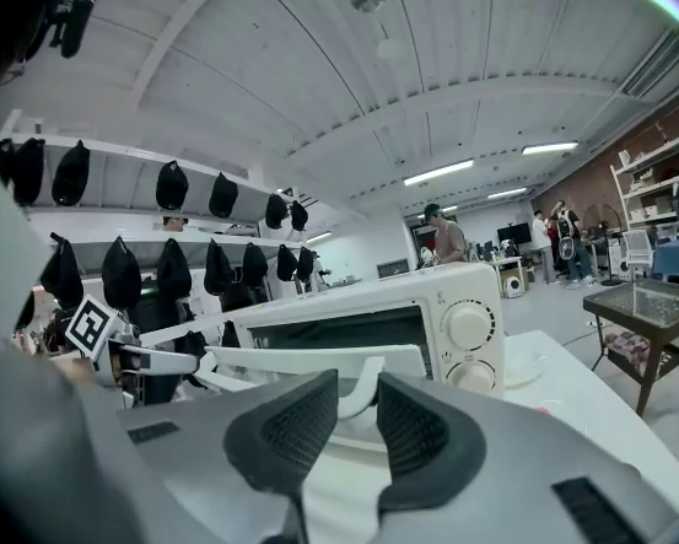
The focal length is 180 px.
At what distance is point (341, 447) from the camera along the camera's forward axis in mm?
227

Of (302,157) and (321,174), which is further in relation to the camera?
(321,174)

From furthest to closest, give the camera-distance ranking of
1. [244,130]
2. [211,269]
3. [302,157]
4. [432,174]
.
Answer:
1. [432,174]
2. [302,157]
3. [244,130]
4. [211,269]

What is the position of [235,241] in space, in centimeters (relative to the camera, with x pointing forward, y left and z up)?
(100.0, 60.0, 17.7)

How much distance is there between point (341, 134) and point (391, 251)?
10.504ft

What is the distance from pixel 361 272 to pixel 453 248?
334.7 cm

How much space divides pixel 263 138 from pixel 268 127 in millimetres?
181

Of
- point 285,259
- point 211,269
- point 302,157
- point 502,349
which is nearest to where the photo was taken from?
point 502,349

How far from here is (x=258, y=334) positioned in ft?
1.13

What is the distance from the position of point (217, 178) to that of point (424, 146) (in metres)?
3.01

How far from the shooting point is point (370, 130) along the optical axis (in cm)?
184.2

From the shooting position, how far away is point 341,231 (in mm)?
5049

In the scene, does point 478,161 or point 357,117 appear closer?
point 357,117

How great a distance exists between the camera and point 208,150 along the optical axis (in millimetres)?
1630

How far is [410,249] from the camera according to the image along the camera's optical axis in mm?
4612

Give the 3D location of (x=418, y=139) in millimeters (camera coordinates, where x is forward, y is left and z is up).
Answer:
(2326, -1145, 2038)

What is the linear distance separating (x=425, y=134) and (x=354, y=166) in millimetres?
1238

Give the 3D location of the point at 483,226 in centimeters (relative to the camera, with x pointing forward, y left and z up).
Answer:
(445.1, -418.7, 138.7)

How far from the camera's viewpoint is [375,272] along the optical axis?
481.6 centimetres

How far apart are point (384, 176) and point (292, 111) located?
227.1 centimetres

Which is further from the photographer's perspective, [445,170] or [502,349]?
[445,170]

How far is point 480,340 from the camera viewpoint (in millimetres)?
137

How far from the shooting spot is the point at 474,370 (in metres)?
0.14
